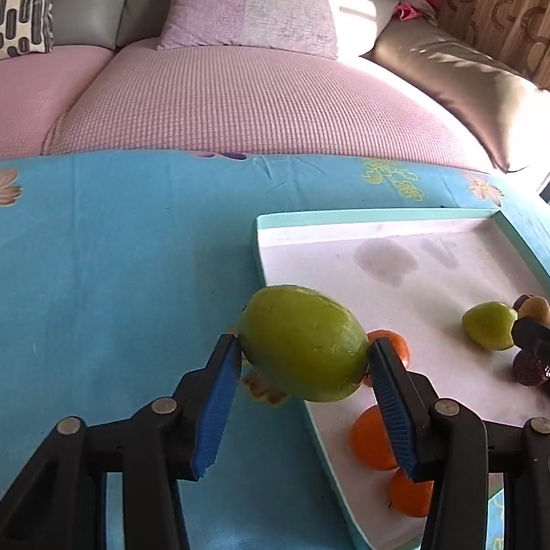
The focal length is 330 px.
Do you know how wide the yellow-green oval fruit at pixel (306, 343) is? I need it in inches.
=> 1.9
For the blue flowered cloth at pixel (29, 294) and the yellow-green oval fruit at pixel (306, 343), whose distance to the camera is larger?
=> blue flowered cloth
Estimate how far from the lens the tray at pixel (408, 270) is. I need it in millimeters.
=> 277
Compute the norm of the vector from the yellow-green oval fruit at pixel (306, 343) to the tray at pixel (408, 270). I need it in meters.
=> 0.197
